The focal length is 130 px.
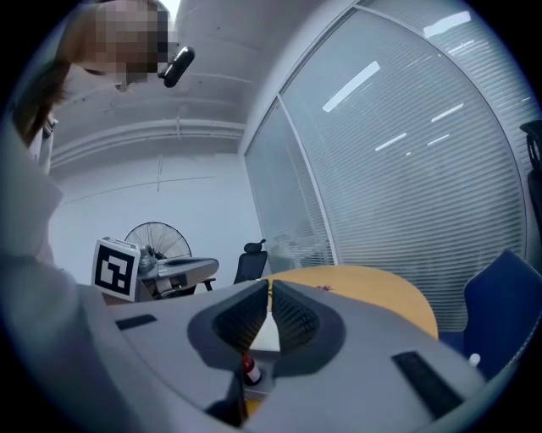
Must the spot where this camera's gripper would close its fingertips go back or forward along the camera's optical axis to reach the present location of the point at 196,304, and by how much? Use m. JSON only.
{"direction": "back", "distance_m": 0.042}

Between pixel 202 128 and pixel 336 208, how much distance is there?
2.124m

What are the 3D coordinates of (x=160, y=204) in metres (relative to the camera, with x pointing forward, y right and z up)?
(1.434, -1.581, 0.196)

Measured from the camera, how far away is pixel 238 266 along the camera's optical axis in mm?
1561

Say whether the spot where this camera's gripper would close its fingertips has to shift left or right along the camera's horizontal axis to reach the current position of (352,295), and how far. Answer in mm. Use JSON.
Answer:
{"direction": "right", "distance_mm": 328}

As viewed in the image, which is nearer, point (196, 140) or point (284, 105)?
point (284, 105)

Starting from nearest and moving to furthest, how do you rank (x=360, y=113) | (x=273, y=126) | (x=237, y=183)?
(x=360, y=113), (x=273, y=126), (x=237, y=183)

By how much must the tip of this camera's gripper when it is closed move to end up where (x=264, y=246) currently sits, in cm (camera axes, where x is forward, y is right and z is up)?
(169.1, -12.1, -35.5)

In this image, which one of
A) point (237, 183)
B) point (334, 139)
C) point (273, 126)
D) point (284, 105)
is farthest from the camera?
point (237, 183)

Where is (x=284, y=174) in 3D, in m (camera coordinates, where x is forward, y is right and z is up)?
(1.192, 0.110, 0.422)

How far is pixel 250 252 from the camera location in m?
1.522

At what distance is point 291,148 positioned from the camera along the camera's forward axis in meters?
1.049

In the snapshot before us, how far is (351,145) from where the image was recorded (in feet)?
2.047

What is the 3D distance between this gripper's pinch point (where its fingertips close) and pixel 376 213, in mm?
737

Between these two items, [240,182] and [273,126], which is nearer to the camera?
[273,126]

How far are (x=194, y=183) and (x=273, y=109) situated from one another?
149.5 centimetres

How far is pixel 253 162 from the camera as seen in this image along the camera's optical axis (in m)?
1.713

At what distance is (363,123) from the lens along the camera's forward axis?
523mm

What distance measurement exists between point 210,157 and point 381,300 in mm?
2557

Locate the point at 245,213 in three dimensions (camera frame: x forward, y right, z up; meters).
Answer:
(1.926, -0.436, 0.071)

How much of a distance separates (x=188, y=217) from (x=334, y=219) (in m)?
1.767

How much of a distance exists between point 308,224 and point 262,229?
0.862 m

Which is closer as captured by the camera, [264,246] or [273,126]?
[273,126]

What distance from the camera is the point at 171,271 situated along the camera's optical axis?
0.467 ft

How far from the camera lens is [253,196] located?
1873 millimetres

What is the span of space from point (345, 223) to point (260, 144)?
54.26 inches

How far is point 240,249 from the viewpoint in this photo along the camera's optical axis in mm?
1769
